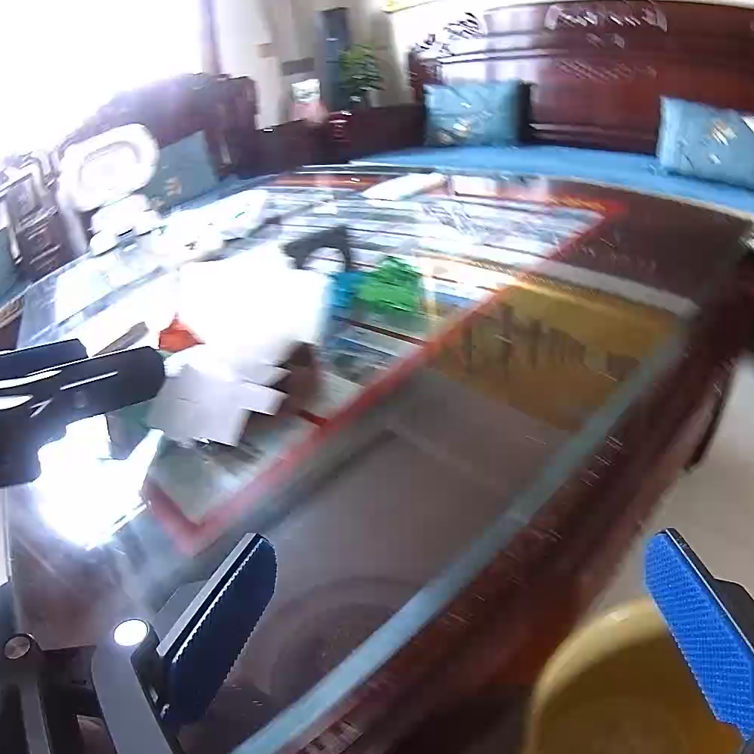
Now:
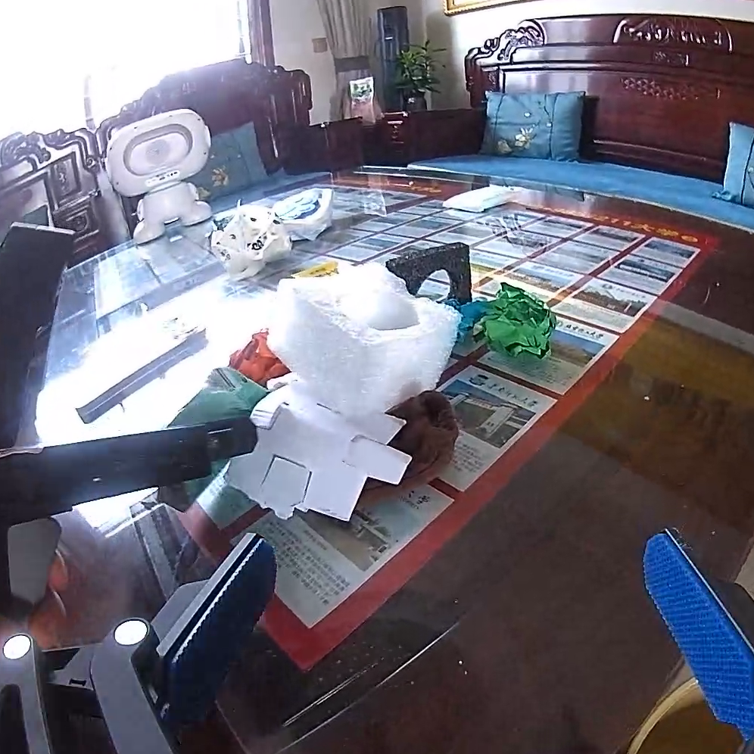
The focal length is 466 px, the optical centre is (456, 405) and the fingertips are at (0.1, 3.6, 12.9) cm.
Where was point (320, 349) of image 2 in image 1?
[212, 317]
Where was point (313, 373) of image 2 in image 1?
[212, 337]
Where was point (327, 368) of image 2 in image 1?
[218, 330]
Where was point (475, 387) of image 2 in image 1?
[353, 341]
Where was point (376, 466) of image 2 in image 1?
[252, 401]
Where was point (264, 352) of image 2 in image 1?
[180, 327]
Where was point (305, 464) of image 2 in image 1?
[198, 401]
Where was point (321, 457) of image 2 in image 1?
[211, 398]
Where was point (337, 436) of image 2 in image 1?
[226, 381]
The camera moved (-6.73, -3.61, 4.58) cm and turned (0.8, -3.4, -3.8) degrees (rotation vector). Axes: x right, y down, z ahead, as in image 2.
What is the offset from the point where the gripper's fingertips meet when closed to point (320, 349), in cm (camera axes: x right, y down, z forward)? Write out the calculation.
In image 1: (212, 317)
Lens distortion: too large to triangulate
Estimated depth ≈ 24.6 cm
Right of the camera ≈ -7.4 cm
Down from the camera ≈ -3.1 cm
From the fingertips = (right, down, depth) − fingertips = (-7.4, -3.1, 24.6) − (0.1, 3.6, 12.9) = (-7.5, -6.7, 11.7) cm
Would closing now pinch that exact spot? no
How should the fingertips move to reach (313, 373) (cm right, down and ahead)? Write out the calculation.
In image 1: (212, 337)
Lens distortion: too large to triangulate
Estimated depth ≈ 25.1 cm
Right of the camera ≈ -8.0 cm
Down from the camera ≈ -1.8 cm
From the fingertips = (right, down, depth) − fingertips = (-8.0, -1.8, 25.1) − (0.1, 3.6, 12.9) = (-8.1, -5.4, 12.2) cm
Would closing now pinch that exact spot? no
